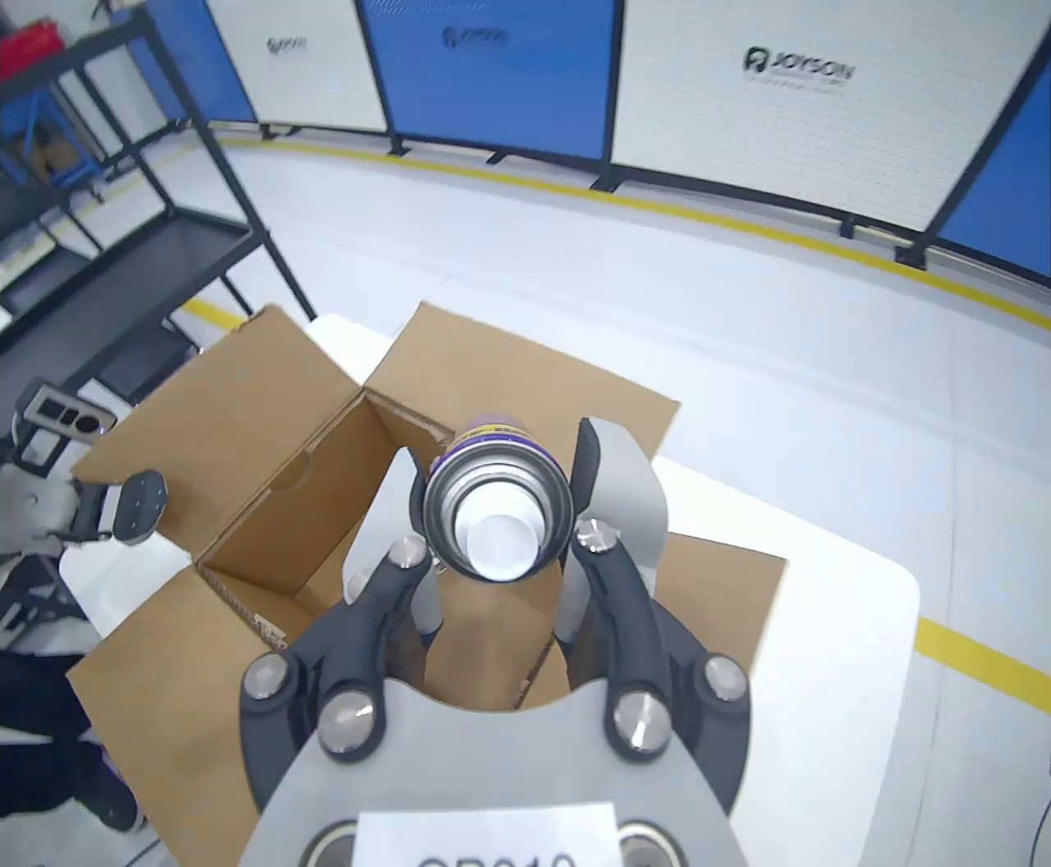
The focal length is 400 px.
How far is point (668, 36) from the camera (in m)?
1.516
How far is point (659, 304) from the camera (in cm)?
162.1
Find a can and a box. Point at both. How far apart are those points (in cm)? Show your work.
Can: pixel (497, 501), depth ~ 9.1 cm
Box: pixel (272, 452), depth ~ 37.2 cm
Gap across the image ~ 22.3 cm
Depth gap = 37.2 - 9.1 = 28.1 cm
Total distance = sqrt(gap across the image**2 + depth gap**2) = sqrt(22.3**2 + 28.1**2) = 35.9 cm
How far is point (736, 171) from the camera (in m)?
1.812
